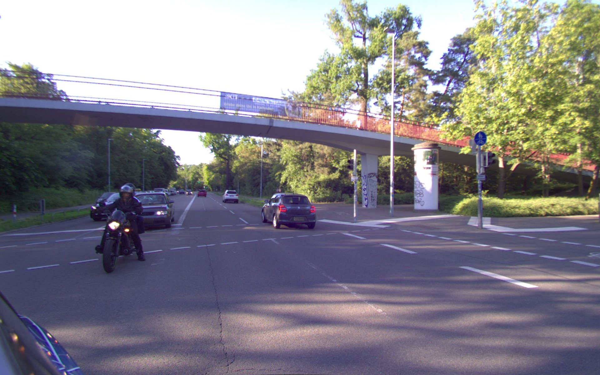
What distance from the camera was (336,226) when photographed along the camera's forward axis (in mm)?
13496

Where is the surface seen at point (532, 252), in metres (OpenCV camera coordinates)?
(5.94, 1.60, 7.80)

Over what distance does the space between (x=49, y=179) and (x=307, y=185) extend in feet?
73.5

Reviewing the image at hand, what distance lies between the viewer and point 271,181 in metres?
48.5

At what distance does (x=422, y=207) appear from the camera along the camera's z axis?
1859 cm

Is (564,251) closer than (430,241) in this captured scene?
Yes

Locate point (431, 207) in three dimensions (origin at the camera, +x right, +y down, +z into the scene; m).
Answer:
(8.08, 1.19, 18.45)

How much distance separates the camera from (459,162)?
28.4 m

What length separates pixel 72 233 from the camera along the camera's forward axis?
426 inches

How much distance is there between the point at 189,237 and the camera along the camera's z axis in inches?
378

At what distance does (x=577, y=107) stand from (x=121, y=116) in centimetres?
2472

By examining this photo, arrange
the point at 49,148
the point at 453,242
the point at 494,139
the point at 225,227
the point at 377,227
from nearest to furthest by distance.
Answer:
the point at 453,242 → the point at 225,227 → the point at 377,227 → the point at 494,139 → the point at 49,148

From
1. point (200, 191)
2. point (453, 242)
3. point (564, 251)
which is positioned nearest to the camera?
point (564, 251)

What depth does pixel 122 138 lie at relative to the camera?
5886cm

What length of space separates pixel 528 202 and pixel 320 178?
1808 cm

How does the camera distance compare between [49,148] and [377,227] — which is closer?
[377,227]

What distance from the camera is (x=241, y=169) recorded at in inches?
2451

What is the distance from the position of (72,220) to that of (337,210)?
581 inches

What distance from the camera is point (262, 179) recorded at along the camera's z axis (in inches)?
2043

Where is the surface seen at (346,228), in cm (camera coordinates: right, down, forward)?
(207, 168, 1268)

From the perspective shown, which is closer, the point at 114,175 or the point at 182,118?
the point at 182,118

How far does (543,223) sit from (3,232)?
21835mm

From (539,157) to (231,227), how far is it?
72.4ft
